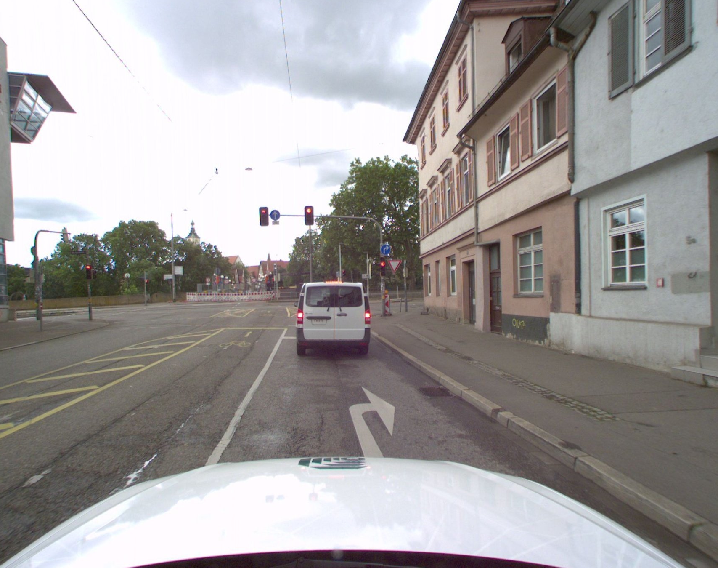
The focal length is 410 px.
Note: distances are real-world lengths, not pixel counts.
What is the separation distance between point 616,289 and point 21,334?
70.6 feet

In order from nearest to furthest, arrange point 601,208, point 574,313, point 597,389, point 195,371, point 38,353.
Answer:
point 597,389
point 195,371
point 601,208
point 574,313
point 38,353

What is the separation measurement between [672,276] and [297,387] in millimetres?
6570

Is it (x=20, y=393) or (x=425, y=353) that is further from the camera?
(x=425, y=353)

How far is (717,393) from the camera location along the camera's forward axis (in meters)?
5.67

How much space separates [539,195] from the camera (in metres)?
11.0

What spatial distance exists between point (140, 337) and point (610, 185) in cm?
1442

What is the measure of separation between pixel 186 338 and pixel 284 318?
8.80 meters

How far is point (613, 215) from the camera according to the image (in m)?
9.00

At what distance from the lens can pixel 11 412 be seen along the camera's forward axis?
5139mm

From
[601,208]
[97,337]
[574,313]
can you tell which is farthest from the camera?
[97,337]

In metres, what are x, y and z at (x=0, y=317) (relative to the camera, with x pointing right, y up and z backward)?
(-20.63, -1.90, -21.76)

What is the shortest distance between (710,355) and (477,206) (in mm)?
9591

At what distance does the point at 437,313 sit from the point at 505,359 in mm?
12429

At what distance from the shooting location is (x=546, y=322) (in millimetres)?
10973

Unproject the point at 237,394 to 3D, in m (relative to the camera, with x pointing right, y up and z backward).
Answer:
(-1.95, -1.76, -6.32)

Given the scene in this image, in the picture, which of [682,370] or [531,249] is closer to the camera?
[682,370]

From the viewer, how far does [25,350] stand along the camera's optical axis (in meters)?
12.2

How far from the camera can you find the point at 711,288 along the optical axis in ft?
21.8

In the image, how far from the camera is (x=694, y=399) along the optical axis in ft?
17.8

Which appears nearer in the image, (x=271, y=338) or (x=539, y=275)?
(x=539, y=275)

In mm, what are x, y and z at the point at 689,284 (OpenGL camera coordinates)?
(5206, -19, -6951)

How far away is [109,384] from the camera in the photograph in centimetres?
698
